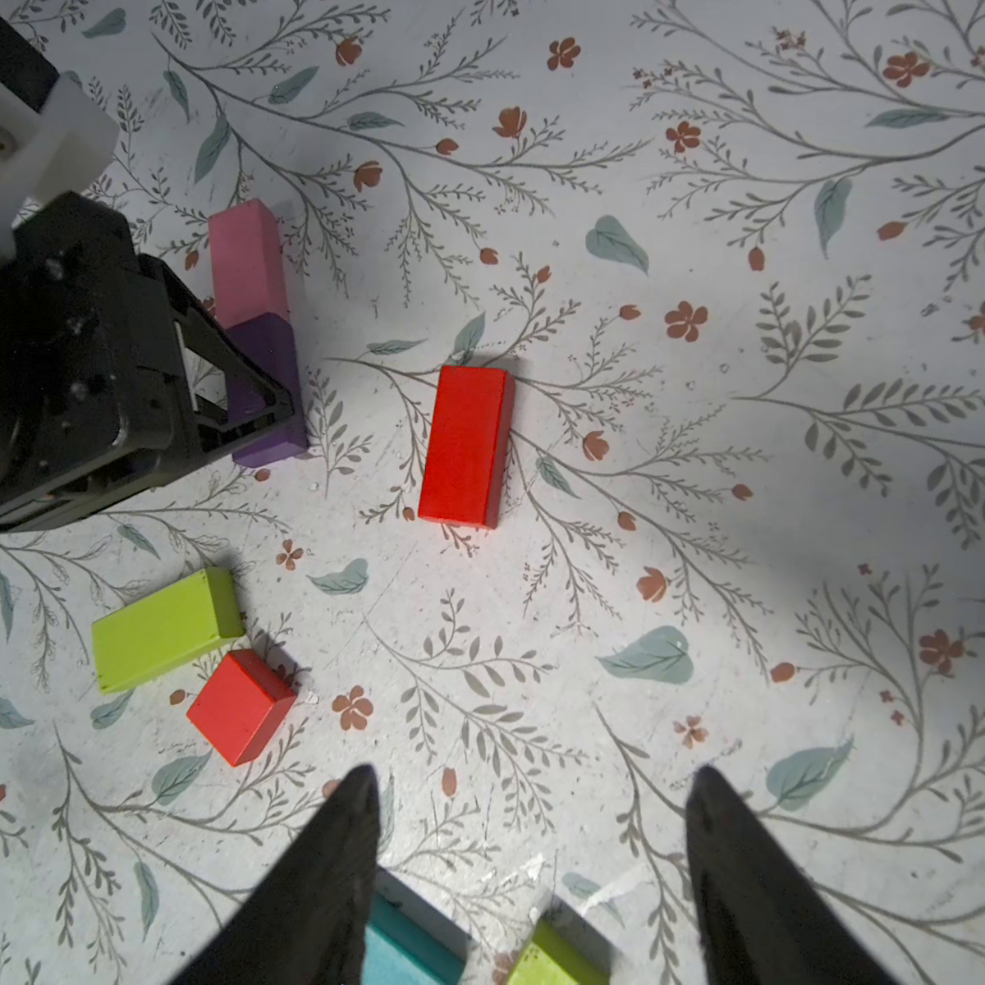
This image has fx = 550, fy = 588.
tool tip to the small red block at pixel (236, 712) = 18 centimetres
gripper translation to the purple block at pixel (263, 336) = 13 centimetres to the left, 3 centimetres up, 19 centimetres forward
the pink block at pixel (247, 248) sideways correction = 14 centimetres to the left
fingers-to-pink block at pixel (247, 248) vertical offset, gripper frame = 6 centimetres up
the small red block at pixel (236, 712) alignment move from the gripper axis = 12 centimetres to the left, 9 centimetres down
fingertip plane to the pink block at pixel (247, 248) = 22 centimetres
